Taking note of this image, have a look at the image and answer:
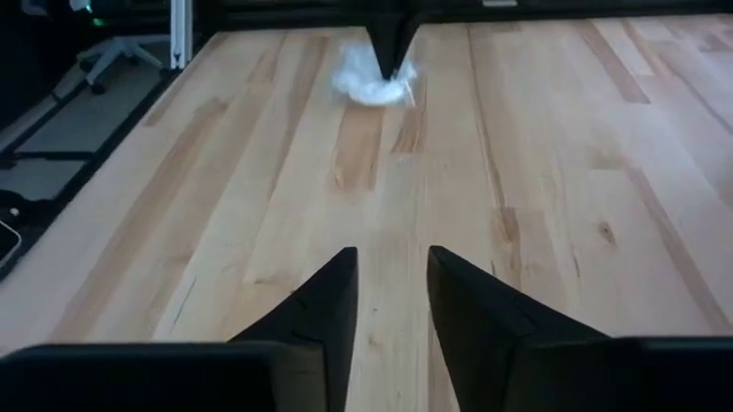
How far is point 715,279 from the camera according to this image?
235 millimetres

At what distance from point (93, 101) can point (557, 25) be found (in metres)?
2.48

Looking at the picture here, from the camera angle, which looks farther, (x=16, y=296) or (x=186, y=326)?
(x=16, y=296)

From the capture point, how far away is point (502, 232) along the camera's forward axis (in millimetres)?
274

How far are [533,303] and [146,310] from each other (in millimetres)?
263

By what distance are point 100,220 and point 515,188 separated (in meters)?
0.35

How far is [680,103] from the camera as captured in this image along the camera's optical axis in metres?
0.36

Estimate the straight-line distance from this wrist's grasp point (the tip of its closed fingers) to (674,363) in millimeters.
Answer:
78

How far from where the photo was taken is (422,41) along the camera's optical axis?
0.49 metres

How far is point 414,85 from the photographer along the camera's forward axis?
1.374 feet

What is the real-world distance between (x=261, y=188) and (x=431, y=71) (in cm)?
24.5

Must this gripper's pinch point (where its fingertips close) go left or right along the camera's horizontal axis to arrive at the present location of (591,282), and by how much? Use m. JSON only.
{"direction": "right", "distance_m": 0.138}

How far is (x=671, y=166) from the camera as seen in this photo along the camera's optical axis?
0.998 ft

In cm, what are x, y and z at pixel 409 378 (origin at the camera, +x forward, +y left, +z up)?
(21.1, -2.6, -9.9)

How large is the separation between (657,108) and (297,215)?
1.173ft

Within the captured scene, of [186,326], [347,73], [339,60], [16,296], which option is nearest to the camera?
[186,326]

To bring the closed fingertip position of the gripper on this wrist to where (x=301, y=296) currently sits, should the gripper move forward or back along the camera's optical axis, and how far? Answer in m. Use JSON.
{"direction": "back", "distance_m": 0.036}

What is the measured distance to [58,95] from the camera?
2.18m

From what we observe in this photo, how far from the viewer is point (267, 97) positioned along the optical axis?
427mm

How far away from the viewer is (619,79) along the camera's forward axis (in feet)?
1.29

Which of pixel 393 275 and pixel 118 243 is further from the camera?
pixel 118 243

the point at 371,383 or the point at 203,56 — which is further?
the point at 203,56

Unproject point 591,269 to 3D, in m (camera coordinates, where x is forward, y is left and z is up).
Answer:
(0.248, -0.152, -0.044)

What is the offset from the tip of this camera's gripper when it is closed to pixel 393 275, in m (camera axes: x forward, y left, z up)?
(0.148, -0.009, -0.031)

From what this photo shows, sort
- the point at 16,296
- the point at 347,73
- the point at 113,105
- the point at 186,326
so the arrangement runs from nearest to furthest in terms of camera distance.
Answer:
the point at 186,326, the point at 16,296, the point at 347,73, the point at 113,105

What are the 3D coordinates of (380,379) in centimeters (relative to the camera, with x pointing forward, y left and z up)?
(21.2, -0.9, -10.0)

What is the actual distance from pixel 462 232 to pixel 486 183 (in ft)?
0.19
